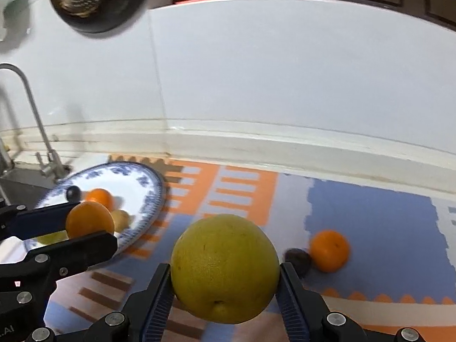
Could you tell me whether the large yellow-green citrus fruit would fit into a gap 10 cm wide? -> Yes
Say which is more distant from the camera: the tap or the large yellow-green citrus fruit. -> tap
The tap at pixel x=31, y=100 to the large yellow-green citrus fruit at pixel x=225, y=268, how far, in cm? Number only. -> 46.3
